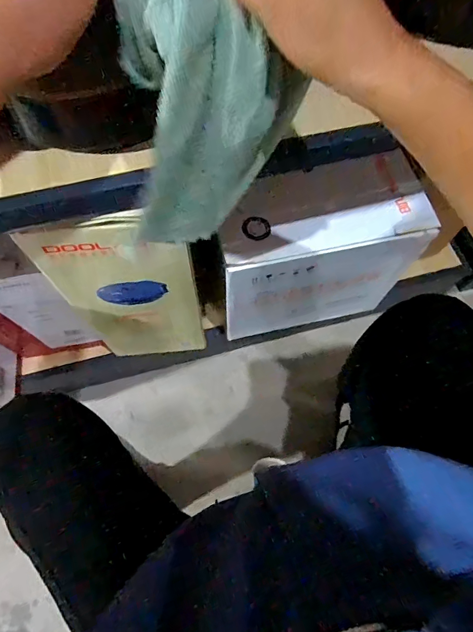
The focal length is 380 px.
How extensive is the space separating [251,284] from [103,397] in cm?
48.4

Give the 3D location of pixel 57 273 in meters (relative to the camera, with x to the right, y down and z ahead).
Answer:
(-0.229, -0.054, 0.492)

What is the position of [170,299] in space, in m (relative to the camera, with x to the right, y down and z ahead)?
(-0.110, -0.028, 0.645)

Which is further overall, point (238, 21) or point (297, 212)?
point (297, 212)

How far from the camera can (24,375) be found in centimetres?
77.1

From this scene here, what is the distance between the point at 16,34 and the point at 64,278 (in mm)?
338

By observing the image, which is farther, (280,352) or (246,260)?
(280,352)

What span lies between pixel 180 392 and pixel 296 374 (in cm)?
28.9

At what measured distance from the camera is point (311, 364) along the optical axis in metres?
0.936

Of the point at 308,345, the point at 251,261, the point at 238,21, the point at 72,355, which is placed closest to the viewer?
the point at 238,21

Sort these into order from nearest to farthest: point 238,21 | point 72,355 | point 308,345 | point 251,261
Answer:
1. point 238,21
2. point 251,261
3. point 72,355
4. point 308,345

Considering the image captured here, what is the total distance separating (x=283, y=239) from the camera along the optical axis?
56.9cm

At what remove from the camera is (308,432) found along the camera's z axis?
90.3 centimetres

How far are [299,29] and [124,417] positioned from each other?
2.724 ft

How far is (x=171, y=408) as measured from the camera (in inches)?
36.96

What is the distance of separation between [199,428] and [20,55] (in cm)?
85.2

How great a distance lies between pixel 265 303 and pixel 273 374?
0.312 meters

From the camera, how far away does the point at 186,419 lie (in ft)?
3.096

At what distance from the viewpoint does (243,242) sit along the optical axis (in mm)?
565

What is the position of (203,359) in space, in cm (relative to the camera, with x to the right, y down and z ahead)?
(-8.2, 11.0, 96.8)

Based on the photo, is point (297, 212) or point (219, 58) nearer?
point (219, 58)

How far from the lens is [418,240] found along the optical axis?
61.5cm

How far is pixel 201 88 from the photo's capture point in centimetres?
24.7
